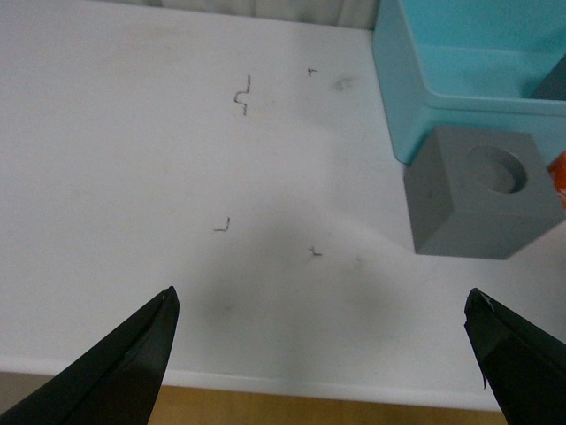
Prompt: How far does the surface at (23, 257) sit from the surface at (318, 213), in mm? Digits only.
Response: 271

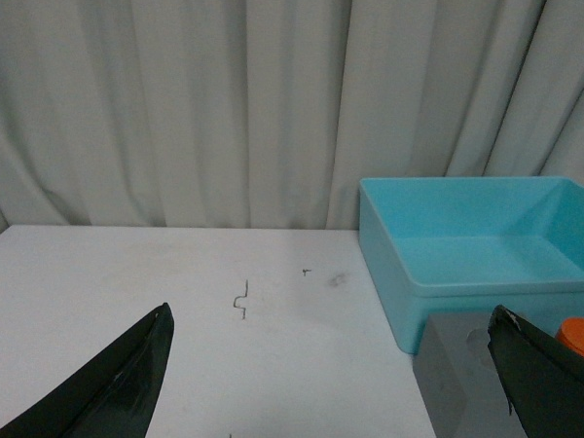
Prompt: How far does the surface at (16, 398) sit from the surface at (354, 295), in mm? Digits only.
Response: 368

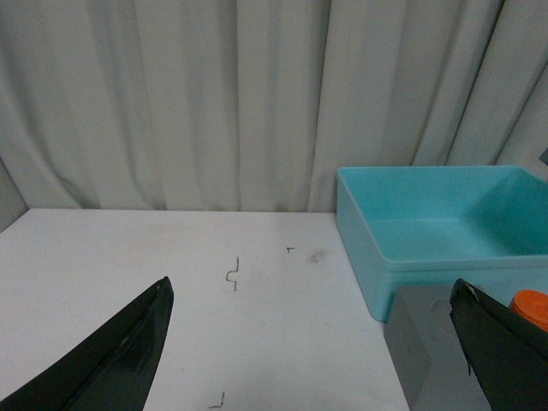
Prompt: How far does the surface at (215, 121) sit from the surface at (198, 126), in mm? Digits only.
Response: 27

